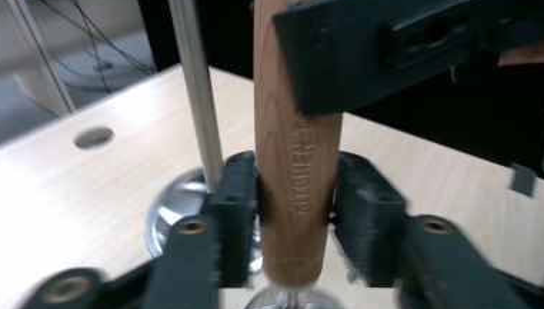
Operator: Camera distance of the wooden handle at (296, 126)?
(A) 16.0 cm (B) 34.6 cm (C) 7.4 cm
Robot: (C) 7.4 cm
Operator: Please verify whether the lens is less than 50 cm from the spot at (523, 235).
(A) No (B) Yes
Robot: (B) Yes
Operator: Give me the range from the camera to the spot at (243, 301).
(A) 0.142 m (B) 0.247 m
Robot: (B) 0.247 m
